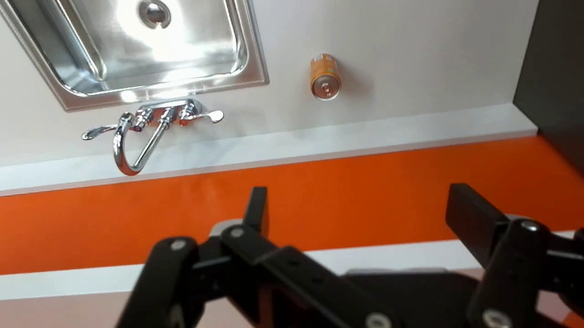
* **the can breadth:** 56 mm
* **distance from camera to the can:** 624 mm
